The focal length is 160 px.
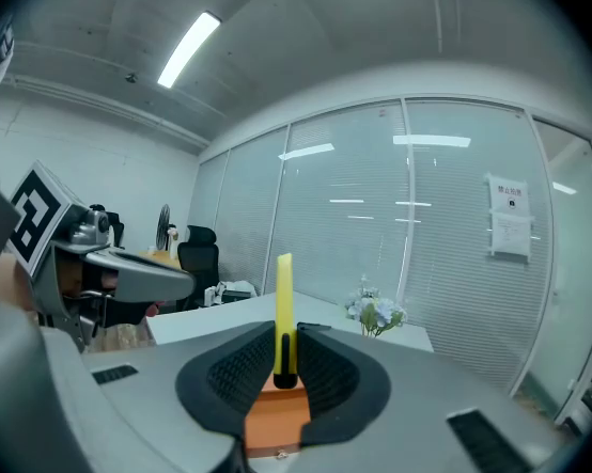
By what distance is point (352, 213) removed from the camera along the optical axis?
1117 mm

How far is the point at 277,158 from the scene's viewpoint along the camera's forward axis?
5.225ft

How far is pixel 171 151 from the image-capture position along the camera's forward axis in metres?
2.467

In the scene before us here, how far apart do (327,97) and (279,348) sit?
1.976 metres

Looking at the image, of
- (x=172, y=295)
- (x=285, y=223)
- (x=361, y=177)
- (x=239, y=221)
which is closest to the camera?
(x=172, y=295)

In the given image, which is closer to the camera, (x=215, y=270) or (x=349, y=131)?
(x=349, y=131)

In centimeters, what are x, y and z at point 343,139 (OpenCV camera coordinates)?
(40.1, -80.5, 121.1)

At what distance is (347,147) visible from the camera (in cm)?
118.3

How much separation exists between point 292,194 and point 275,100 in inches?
59.23

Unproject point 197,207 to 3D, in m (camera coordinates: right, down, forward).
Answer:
(-1.753, -0.529, 2.556)

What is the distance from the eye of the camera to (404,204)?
0.929m

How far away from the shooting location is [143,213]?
217.8 centimetres

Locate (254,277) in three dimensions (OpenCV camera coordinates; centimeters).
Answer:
(-41.3, 41.0, 155.7)

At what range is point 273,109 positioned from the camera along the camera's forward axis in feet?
5.829

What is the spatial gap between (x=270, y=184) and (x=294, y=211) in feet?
1.471

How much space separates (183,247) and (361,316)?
130.0cm

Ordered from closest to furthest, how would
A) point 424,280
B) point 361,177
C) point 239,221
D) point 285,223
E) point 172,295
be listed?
point 172,295 → point 424,280 → point 361,177 → point 285,223 → point 239,221

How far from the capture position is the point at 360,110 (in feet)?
3.761

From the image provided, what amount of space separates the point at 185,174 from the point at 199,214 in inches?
41.91

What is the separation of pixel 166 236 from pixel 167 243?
134 mm

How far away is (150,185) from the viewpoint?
2.226 metres

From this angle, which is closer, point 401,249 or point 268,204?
point 401,249

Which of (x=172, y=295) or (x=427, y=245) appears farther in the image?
(x=427, y=245)
